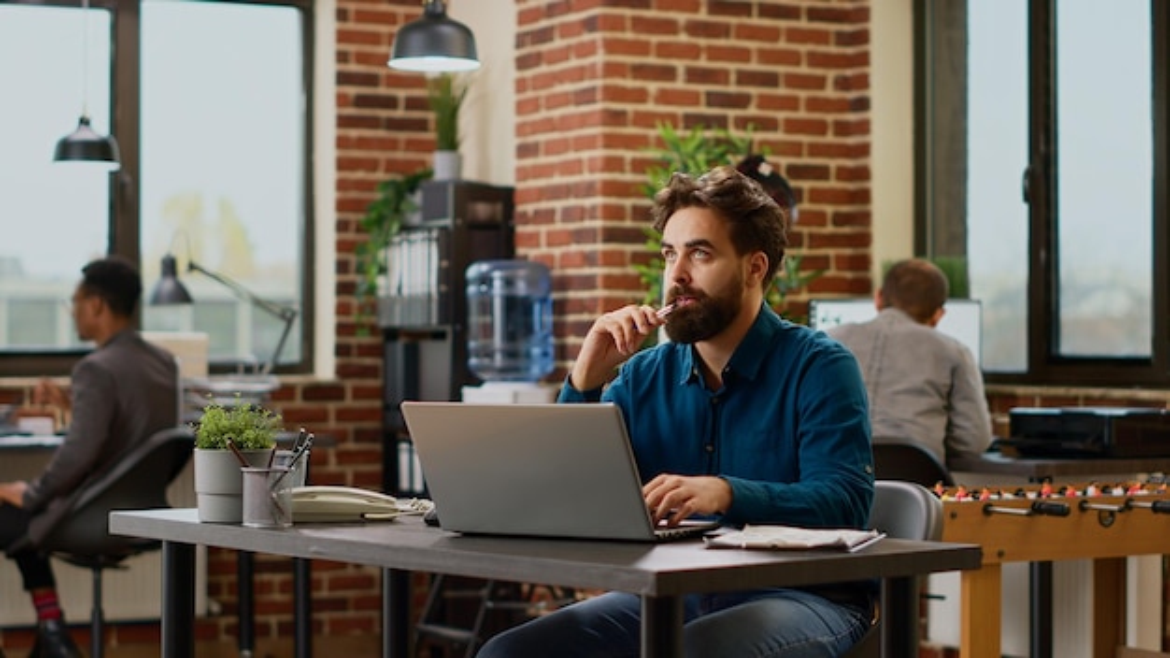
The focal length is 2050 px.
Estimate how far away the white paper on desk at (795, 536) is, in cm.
272.5
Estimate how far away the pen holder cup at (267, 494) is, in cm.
305.3
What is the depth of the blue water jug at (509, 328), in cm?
670.3
